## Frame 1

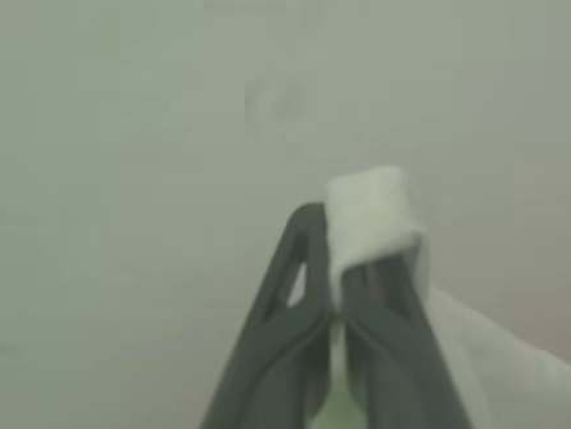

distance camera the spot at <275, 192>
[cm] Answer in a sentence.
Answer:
The camera is separated from the spot at <275, 192> by 25.5cm.
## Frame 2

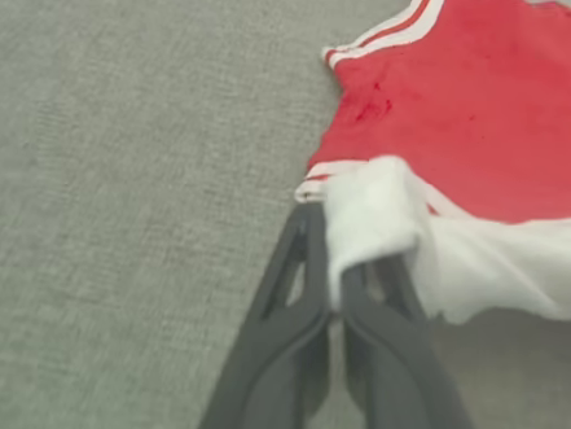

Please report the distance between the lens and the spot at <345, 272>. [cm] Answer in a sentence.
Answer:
The spot at <345, 272> is at a depth of 8.6cm.
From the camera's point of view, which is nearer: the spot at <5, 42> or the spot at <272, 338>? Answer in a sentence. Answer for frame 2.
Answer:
Between the spot at <5, 42> and the spot at <272, 338>, the one closer to the camera is the spot at <272, 338>.
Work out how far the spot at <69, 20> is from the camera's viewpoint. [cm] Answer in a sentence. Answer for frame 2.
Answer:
The spot at <69, 20> has a depth from the camera of 24.7cm.
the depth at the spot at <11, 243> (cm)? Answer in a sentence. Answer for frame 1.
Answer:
The camera sees the spot at <11, 243> at a depth of 26.6cm.
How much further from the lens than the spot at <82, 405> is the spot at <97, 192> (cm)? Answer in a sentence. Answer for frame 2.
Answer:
Behind the spot at <82, 405>, at a greater camera distance, sits the spot at <97, 192>, by 4.0cm.
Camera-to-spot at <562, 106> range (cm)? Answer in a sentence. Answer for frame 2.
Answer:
The picture puts the spot at <562, 106> at a depth of 28.0cm.
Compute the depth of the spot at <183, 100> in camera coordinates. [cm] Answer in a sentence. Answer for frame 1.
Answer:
The distance from the camera to the spot at <183, 100> is 24.3cm.
